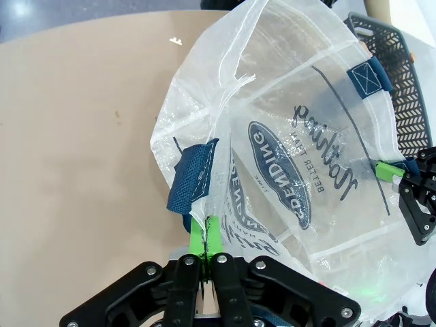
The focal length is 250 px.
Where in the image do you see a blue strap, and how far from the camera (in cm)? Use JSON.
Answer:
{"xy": [192, 178], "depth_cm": 13.7}

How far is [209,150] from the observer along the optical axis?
0.469 ft

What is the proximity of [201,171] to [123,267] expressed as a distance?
25.7cm

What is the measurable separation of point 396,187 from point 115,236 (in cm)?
35.9

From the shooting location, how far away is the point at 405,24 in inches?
26.83

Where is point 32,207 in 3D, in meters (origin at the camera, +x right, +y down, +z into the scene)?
(-0.262, 0.057, 0.277)

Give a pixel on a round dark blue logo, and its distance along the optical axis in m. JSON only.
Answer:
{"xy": [279, 174], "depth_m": 0.305}

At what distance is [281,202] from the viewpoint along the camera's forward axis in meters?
0.314

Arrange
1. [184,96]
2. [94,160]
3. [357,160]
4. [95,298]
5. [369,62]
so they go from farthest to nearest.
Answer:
[94,160] → [357,160] → [369,62] → [184,96] → [95,298]

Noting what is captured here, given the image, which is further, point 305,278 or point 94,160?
point 94,160

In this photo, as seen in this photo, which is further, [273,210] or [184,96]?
[273,210]

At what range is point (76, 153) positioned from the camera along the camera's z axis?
0.304 meters

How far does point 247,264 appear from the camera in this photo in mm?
103

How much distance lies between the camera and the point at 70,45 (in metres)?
0.303

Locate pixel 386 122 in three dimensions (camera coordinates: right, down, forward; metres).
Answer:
(0.173, -0.046, 0.209)

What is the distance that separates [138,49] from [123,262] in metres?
0.318

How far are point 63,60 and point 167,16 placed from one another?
183 mm

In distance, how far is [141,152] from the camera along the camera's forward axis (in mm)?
334

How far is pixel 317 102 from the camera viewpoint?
252 millimetres
